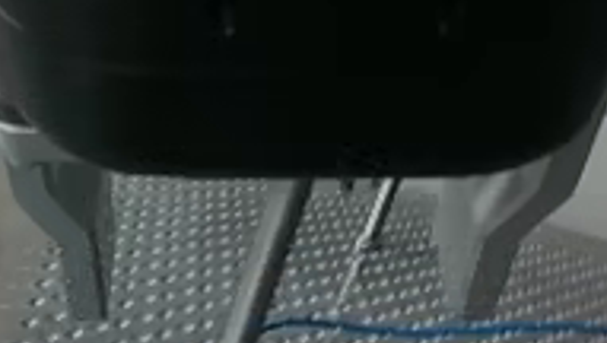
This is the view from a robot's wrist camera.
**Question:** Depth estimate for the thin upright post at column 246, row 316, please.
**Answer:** roughly 28.7 cm

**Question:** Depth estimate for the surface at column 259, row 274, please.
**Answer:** roughly 28.2 cm

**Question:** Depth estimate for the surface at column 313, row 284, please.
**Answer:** roughly 55.0 cm

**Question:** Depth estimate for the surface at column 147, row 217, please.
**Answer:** roughly 56.5 cm

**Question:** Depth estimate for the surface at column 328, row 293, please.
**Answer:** roughly 54.3 cm

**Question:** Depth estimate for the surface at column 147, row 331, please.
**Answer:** roughly 43.8 cm

